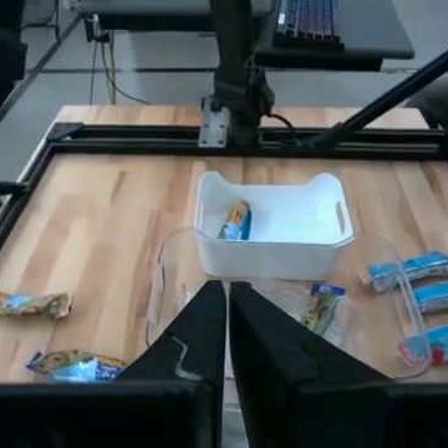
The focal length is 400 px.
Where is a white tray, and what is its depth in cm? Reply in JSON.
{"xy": [311, 225], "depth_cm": 59.6}
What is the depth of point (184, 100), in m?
2.633
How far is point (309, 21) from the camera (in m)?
0.937
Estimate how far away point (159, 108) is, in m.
0.873
